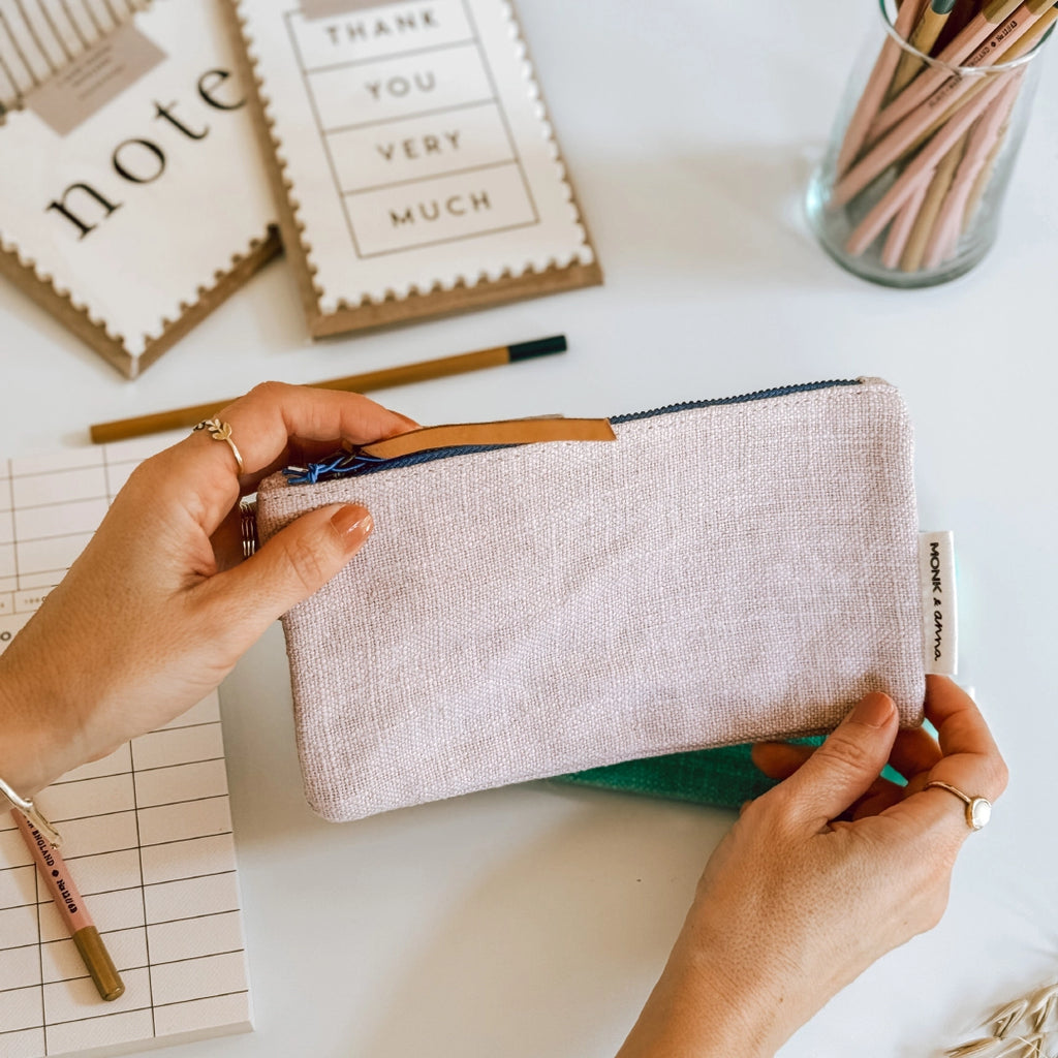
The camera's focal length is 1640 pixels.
1. Report the point-to-point distance between the black-tipped pencil seen at x=344, y=385 and the teal green pouch seen at x=691, y=776. No need to be exact.
7 inches
2. Find the distance between the pink linen pencil case and the camera. No need to be exact.
20 inches
3. How far away from the viewer does the black-tipped pencil seen at x=344, y=385 sit? No need to be exact.
24 inches
4. What distance separates the teal green pouch from the camera? No need to be exact.
22 inches
